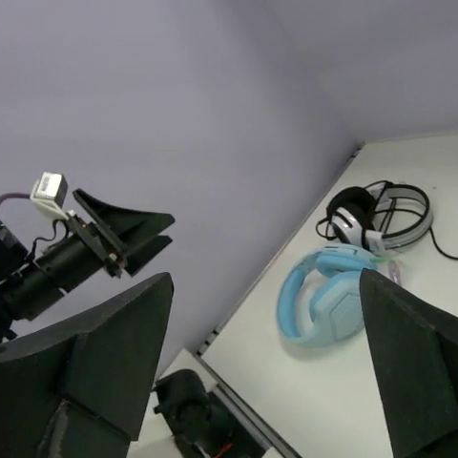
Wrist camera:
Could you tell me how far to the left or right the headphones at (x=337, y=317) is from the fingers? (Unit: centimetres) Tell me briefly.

About 9.4 centimeters right, I think.

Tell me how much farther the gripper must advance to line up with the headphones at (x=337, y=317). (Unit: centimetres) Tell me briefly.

18.4 centimeters forward.

